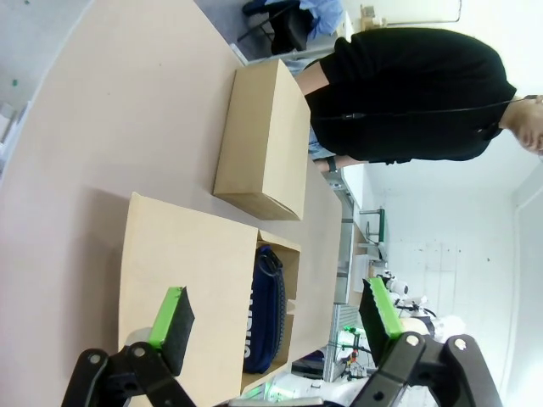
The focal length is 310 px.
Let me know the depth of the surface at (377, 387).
The distance between the lens and the surface at (377, 387) is 7.1 cm.
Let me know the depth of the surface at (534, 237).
The distance between the lens and the surface at (534, 237) is 271.3 cm.
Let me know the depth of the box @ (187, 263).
The distance between the lens and the box @ (187, 263) is 31.9 cm.
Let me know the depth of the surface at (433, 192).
The distance between the lens and the surface at (433, 192) is 365.0 cm.
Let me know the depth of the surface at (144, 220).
The distance between the lens and the surface at (144, 220) is 27.6 cm.
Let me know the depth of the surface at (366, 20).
The distance between the lens and the surface at (366, 20) is 207.0 cm.
